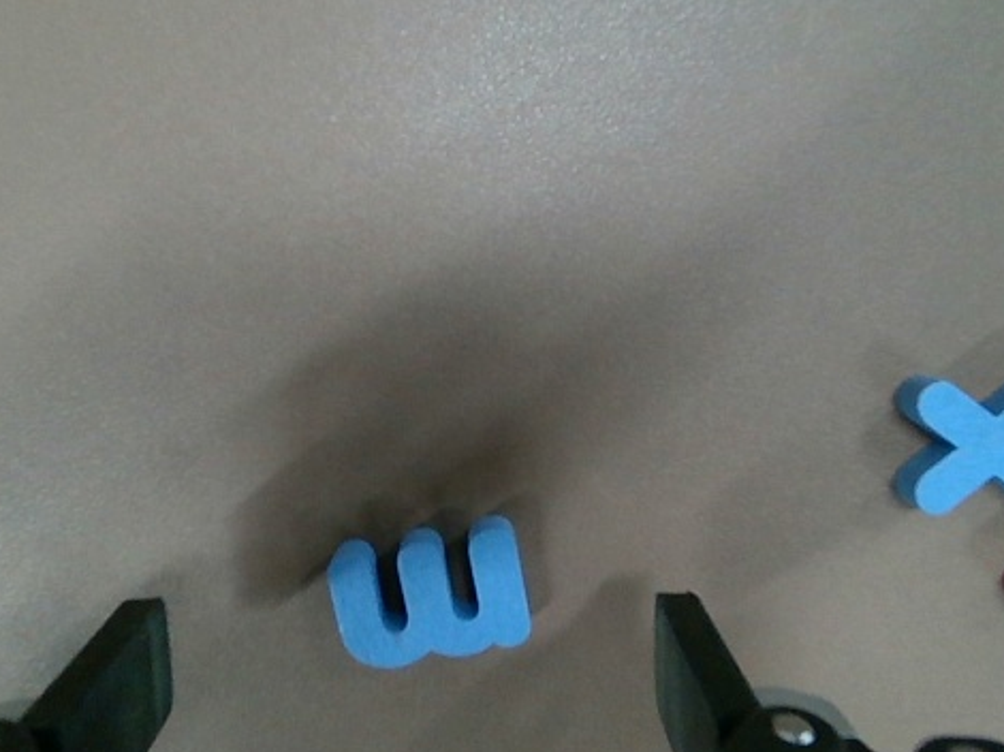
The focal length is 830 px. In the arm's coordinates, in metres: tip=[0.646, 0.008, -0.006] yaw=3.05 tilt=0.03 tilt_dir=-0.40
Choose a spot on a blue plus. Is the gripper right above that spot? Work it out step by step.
Blue plus: pixel (992, 436)
Going straight down, the gripper lands at: (413, 607)
Error right in the picture ≈ 0.108 m
Error up in the picture ≈ 0.035 m
Picture right, in the arm's axes = (cos(yaw), sin(yaw)) = (cos(3.05), sin(3.05)) = (-0.996, 0.091)
Picture up, in the arm's axes = (-sin(yaw), cos(yaw)) = (-0.091, -0.996)
Move = error right * picture right + error up * picture up = 0.108 * (-0.996, 0.091) + 0.035 * (-0.091, -0.996) = (-0.111, -0.025) m
Goal = tip + move = (0.646, 0.008) + (-0.111, -0.025) = (0.535, -0.017) m
Length of the move = sqrt((-0.111)^2 + (-0.025)^2) = 0.114 m
Lined up (within 0.02 m)? 0.114 >= 0.02, so no
